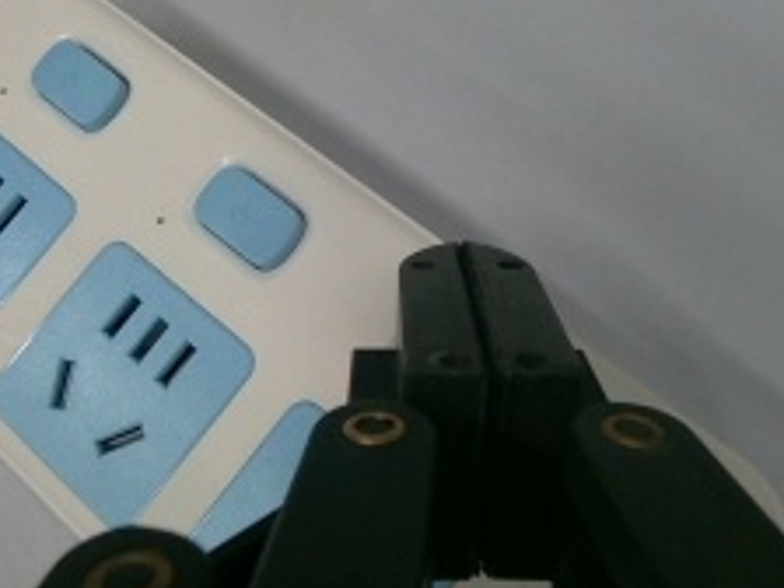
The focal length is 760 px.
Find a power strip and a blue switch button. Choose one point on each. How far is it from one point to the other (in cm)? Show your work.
Power strip: at (106, 250), depth: about 12.6 cm
Blue switch button: at (250, 218), depth: about 12.2 cm
Offset in the image plane: about 2.5 cm
Depth offset = 12.6 - 12.2 = 0.4 cm
Distance = sqrt(offset in the image plane^2 + depth offset^2) = sqrt(2.5^2 + 0.4^2) = 2.5 cm
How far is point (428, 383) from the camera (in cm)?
7.3
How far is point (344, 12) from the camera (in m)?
0.162
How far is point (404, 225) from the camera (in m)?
0.119
